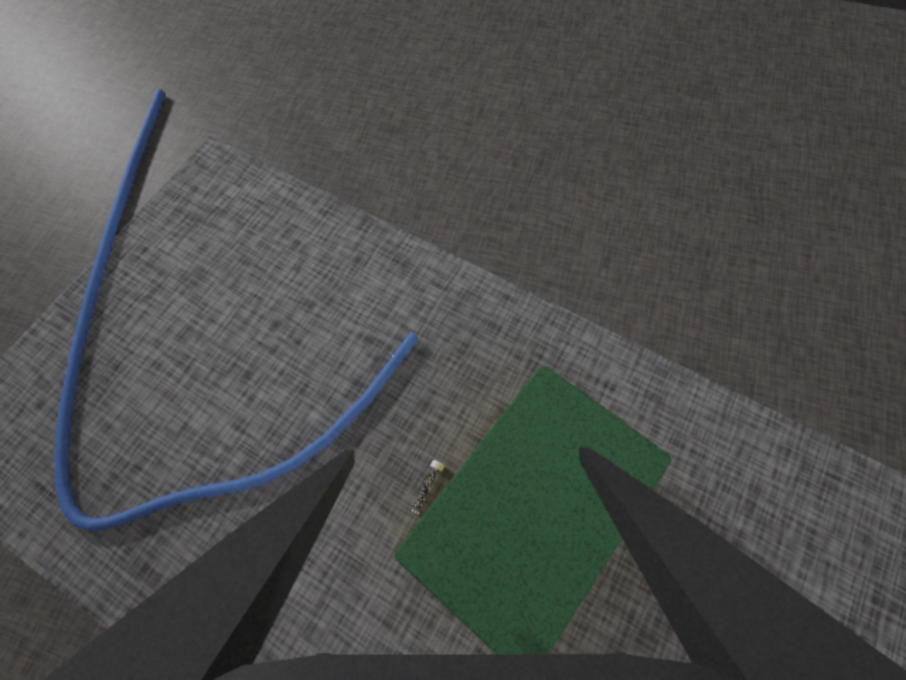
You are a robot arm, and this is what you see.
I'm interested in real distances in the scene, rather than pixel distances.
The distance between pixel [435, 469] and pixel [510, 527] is 5.3 centimetres.
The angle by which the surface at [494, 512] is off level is 0°.
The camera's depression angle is 69°.
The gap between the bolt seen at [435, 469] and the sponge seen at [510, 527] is 0.5 centimetres.
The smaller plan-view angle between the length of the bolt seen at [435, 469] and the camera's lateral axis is 64°.
